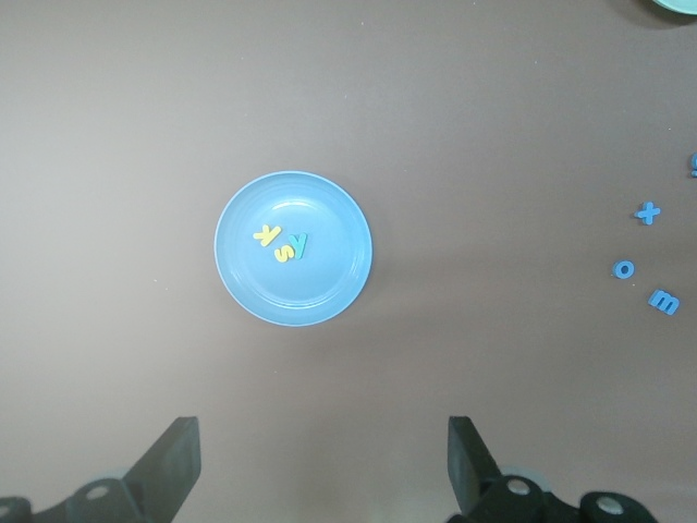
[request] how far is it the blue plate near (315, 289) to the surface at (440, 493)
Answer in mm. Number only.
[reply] 367
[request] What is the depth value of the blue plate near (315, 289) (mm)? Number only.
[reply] 556
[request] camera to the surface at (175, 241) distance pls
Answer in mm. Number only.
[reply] 550
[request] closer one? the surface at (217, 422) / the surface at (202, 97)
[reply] surface at (202, 97)
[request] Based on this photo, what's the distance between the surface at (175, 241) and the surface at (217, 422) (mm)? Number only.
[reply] 263
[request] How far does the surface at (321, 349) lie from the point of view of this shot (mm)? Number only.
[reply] 582
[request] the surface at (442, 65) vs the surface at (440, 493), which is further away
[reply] surface at (440, 493)
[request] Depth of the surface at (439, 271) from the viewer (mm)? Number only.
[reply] 563
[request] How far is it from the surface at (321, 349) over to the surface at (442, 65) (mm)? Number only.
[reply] 396
